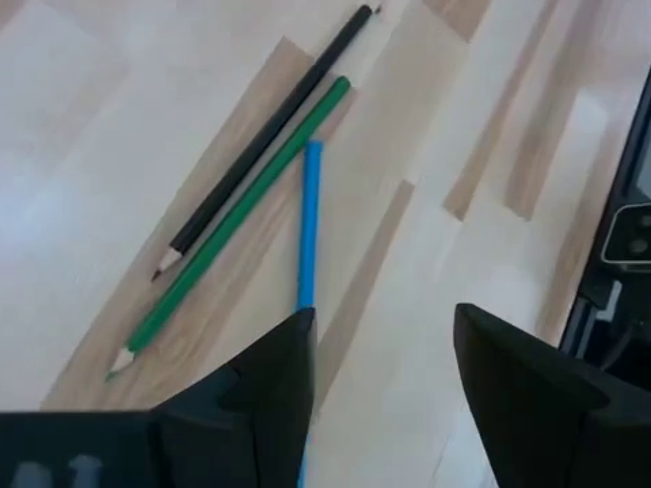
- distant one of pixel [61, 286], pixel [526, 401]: pixel [61, 286]
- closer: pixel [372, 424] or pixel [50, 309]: pixel [50, 309]
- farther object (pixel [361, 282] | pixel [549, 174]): pixel [549, 174]
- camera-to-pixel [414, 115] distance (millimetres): 242
